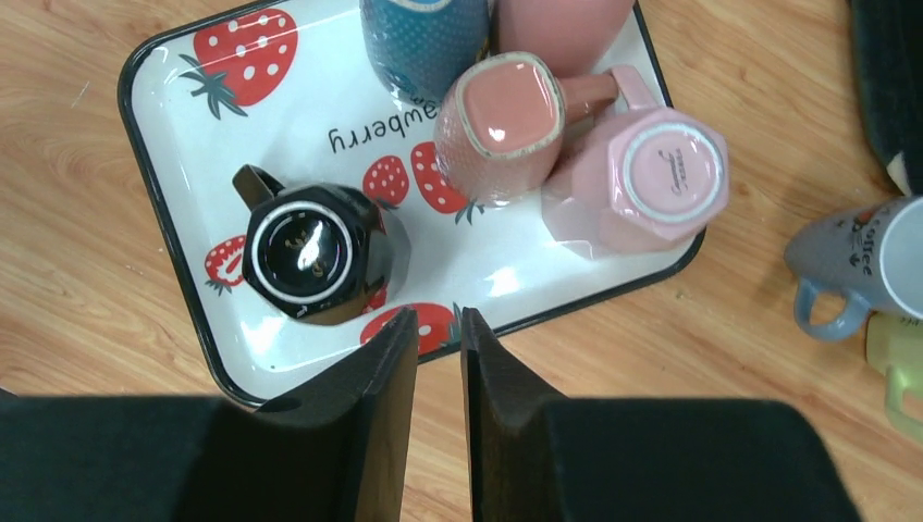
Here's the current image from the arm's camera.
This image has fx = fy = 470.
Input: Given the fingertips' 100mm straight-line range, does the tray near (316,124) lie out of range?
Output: Yep.
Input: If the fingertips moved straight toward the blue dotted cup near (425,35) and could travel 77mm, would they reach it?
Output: Nope.
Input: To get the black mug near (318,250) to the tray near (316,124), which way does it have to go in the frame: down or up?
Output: Up.
